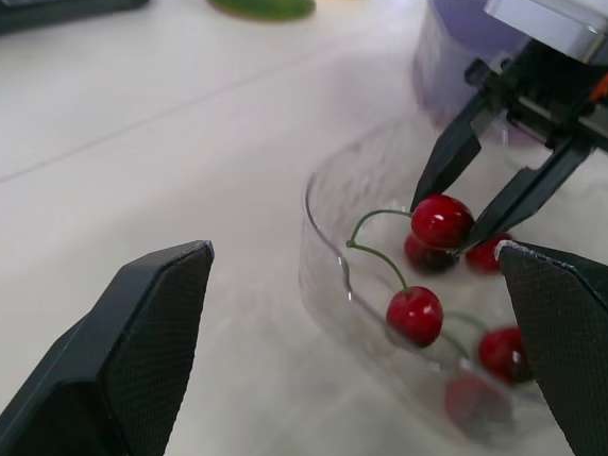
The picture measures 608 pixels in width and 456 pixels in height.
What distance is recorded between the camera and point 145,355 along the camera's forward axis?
6.7 cm

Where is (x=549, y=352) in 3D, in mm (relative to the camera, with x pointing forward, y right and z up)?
(80, 48, -25)

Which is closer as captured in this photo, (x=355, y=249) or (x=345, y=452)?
(x=345, y=452)

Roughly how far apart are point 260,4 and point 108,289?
0.477 metres

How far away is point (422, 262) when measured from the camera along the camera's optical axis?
0.819 feet

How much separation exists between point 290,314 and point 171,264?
0.154m

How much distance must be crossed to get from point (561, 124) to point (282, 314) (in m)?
0.162

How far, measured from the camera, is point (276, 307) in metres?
0.230

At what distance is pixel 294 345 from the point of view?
217 mm

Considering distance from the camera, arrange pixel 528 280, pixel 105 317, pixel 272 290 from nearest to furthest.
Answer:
1. pixel 105 317
2. pixel 528 280
3. pixel 272 290

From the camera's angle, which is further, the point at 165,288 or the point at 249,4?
the point at 249,4

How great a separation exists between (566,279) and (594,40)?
3.48 inches

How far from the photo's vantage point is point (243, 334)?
0.219 meters

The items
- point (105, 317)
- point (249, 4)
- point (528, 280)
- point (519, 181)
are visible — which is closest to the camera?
point (105, 317)

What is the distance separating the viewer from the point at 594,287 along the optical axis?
69 mm

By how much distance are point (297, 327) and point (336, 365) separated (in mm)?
28

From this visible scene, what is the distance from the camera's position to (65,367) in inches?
2.28

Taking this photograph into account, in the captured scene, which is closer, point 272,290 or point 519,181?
point 519,181

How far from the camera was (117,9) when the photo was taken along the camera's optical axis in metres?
0.453

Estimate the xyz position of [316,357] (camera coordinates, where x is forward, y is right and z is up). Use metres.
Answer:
(0.214, 0.006, -0.066)

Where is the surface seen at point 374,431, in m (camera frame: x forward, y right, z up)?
(0.193, 0.033, -0.094)

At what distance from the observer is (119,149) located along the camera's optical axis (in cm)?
30.7

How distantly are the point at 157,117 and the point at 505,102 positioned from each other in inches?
10.23
